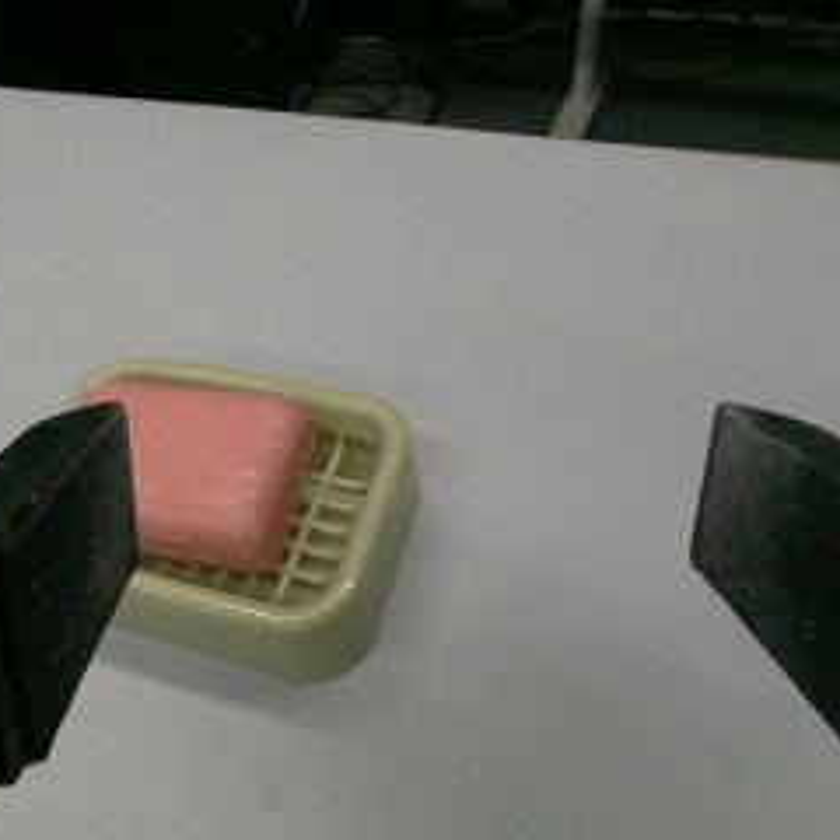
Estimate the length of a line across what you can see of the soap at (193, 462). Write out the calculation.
Real size ≈ 5.5 cm
Edges: (183, 562), (202, 388)
Size in the image = √((202 − 183)² + (562 − 388)²) = 175 px
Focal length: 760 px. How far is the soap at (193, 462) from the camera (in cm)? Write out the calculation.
Distance = focal length × real size / size in the image = 760 × 5.5 / 175 = 23.9 cm
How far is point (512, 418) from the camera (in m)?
0.276
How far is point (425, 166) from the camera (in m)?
0.385
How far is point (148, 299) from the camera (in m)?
0.347
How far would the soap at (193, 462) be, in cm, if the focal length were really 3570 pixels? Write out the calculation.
Distance = focal length × real size / size in the image = 3570 × 5.5 / 175 = 112.2 cm
